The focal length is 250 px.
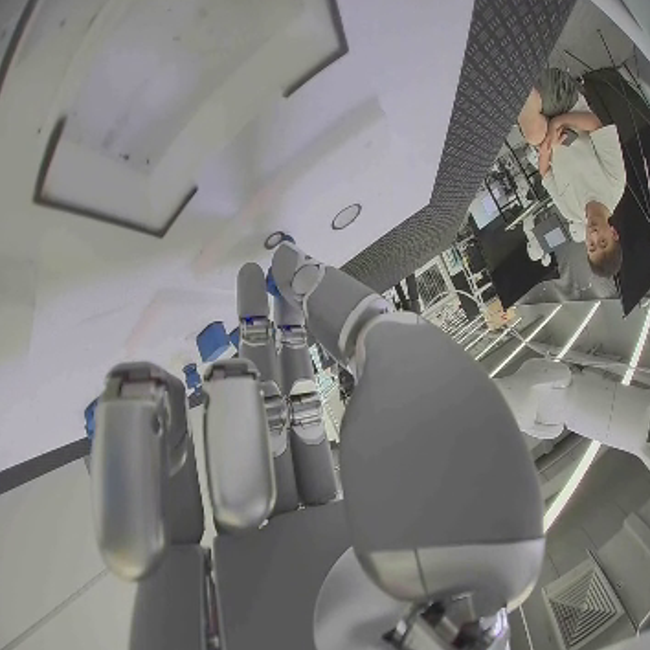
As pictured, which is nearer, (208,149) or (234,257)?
(208,149)

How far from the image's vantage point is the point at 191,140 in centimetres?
5.2

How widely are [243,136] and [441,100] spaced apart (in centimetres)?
9.9

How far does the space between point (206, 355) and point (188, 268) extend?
0.074 meters

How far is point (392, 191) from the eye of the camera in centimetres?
16.5

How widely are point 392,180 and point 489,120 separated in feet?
0.301

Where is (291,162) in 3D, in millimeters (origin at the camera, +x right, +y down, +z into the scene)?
(-14, -54, 95)

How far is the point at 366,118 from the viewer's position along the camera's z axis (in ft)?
0.304

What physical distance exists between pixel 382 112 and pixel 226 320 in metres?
0.153

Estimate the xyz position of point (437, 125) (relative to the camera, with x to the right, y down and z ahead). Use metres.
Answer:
(0.064, -0.095, 0.120)

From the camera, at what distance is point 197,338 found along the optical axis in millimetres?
176

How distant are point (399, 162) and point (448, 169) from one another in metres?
0.086

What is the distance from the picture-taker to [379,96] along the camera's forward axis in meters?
0.084

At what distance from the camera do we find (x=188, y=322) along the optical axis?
15.3 cm

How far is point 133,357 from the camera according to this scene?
14.1 centimetres

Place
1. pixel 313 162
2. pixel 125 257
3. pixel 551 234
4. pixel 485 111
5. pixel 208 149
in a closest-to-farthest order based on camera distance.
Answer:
pixel 208 149 → pixel 125 257 → pixel 313 162 → pixel 485 111 → pixel 551 234

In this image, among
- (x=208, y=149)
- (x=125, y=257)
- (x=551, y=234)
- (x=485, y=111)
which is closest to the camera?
(x=208, y=149)

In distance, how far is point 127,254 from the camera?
80 millimetres

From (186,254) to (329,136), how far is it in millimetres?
75

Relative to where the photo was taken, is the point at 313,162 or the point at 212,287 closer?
the point at 313,162

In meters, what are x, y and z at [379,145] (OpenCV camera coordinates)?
(0.026, -0.073, 0.113)

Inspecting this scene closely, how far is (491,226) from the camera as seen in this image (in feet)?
6.775

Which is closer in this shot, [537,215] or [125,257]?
[125,257]
